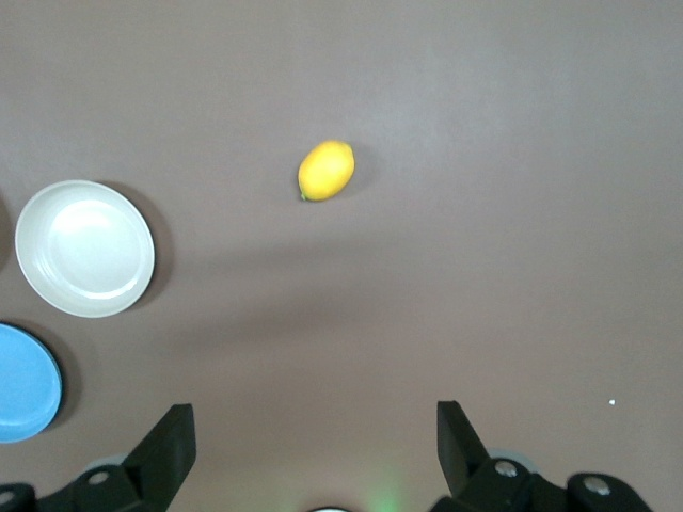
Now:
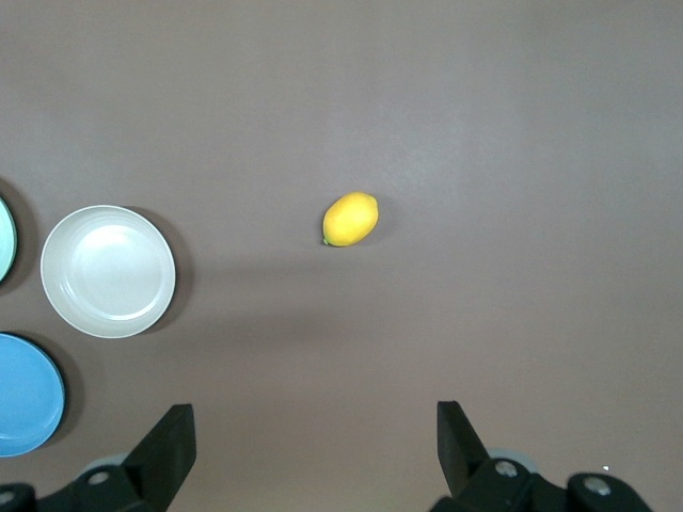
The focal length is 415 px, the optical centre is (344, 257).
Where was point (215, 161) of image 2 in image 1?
[180, 124]
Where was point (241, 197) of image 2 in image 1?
[212, 159]
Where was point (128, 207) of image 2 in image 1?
[97, 181]
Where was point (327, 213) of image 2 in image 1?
[301, 167]
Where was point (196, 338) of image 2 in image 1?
[183, 310]
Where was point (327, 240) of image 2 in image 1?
[304, 195]
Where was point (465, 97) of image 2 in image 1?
[437, 27]
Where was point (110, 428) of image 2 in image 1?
[109, 407]
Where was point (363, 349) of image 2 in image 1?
[354, 305]
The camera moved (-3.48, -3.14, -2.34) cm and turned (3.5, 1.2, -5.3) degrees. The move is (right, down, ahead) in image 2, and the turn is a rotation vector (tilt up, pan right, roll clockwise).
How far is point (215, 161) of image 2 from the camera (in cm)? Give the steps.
In image 1: (180, 124)
Lens distortion: small
With the camera's turn undone = (180, 124) rotated by (-3.5, -1.2, 5.3) degrees = (185, 136)
Disparity in x = 185 - 215 = -30 px
Pixels from centre = 185 - 344 = -159 px
Depth = (focal length · move right - pixels from centre · move ahead) / disparity = (415 · (-3.48) - (-159) · (-2.34)) / (-30) = (-1444.2 - 372.06) / (-30) = -1816.26 / (-30) = 60.5 cm
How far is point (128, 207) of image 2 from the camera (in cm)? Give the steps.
In image 1: (97, 181)
Lens distortion: small
With the camera's turn undone = (97, 181) rotated by (-3.5, -1.2, 5.3) degrees = (95, 183)
Disparity in x = 95 - 128 = -33 px
Pixels from centre = 95 - 344 = -249 px
Depth = (focal length · move right - pixels from centre · move ahead) / disparity = (415 · (-3.48) - (-249) · (-2.34)) / (-33) = (-1444.2 - 582.66) / (-33) = -2026.86 / (-33) = 61.4 cm
